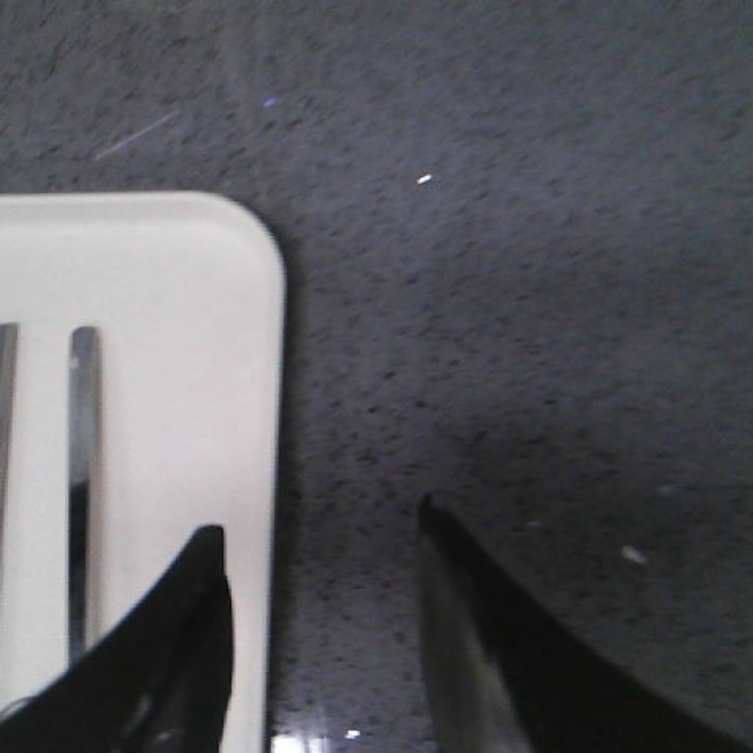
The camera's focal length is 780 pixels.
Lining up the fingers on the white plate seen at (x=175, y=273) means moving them two inches to the left and zero inches up.
